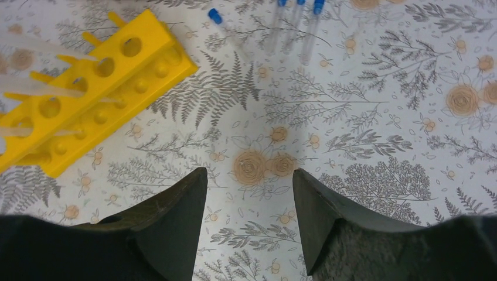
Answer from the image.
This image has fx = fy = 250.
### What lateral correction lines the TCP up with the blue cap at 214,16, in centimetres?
4.5 centimetres left

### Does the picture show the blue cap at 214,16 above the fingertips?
yes

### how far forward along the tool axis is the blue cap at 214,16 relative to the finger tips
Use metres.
0.244 metres

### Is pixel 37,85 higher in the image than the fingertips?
yes

